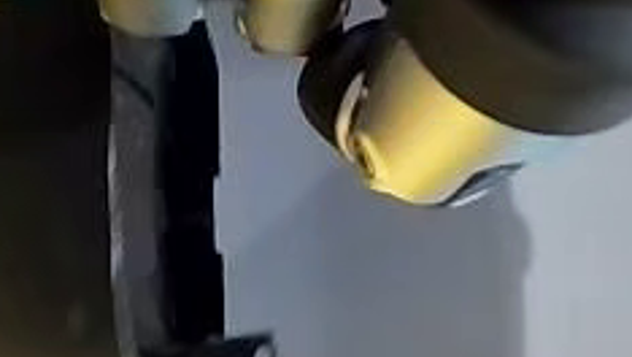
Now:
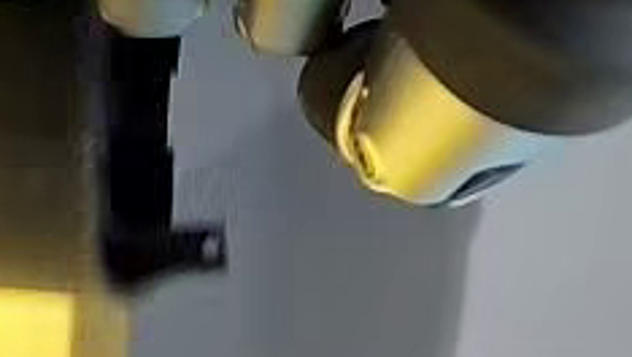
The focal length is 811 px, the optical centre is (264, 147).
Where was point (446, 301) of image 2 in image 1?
[505, 352]
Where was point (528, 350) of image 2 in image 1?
out of view
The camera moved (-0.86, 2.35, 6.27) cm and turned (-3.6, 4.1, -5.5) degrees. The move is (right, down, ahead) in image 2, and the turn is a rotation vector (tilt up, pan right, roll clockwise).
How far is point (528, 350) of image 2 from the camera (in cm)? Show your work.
Match in image 1: out of view, so can't triangulate
Depth ≈ 70.9 cm
